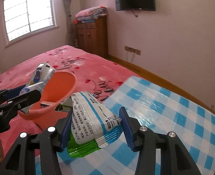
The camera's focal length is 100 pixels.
What's the camera's distance to the blue-checked tablecloth at pixel (171, 115)?
a: 0.2 feet
b: 0.6 feet
c: 0.4 feet
d: 1.1 feet
d
What's the length of the vector from the wooden cabinet at pixel (93, 35) to the blue-checked tablecloth at pixel (171, 115)?
a: 6.5 feet
b: 3.1 feet
c: 1.5 feet
a
Q: distance between pixel (63, 78) and pixel (125, 57)?
a: 5.6 feet
b: 2.1 feet
c: 1.3 feet
d: 3.4 feet
a
distance camera the wooden cabinet at pixel (93, 35)
a: 10.4 feet
b: 3.5 feet
c: 6.1 feet
c
How far are pixel (122, 58) and pixel (78, 22) from each other?
a: 4.5 feet
b: 7.5 feet
a
Which is closest to the camera between pixel (63, 78) and pixel (122, 58)?
a: pixel (63, 78)
b: pixel (122, 58)
a
Is pixel (138, 28) or pixel (28, 68) the nearer one?
a: pixel (138, 28)
b: pixel (28, 68)
b
